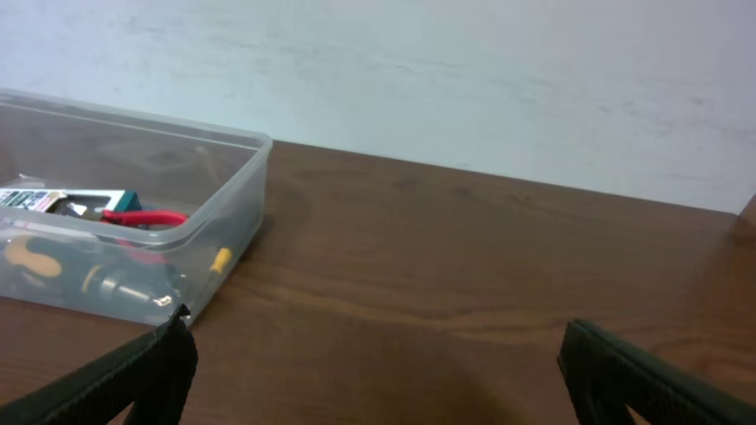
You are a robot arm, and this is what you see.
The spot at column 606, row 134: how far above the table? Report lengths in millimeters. 96mm
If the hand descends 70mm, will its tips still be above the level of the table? yep
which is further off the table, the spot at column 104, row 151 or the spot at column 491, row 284 the spot at column 104, row 151
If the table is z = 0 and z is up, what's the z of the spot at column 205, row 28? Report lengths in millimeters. 157mm
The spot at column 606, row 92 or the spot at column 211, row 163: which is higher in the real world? the spot at column 606, row 92
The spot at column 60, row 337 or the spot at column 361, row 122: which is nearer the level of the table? the spot at column 60, row 337
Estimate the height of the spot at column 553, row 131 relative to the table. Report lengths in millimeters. 88mm
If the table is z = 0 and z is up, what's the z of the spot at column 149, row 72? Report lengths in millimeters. 84mm
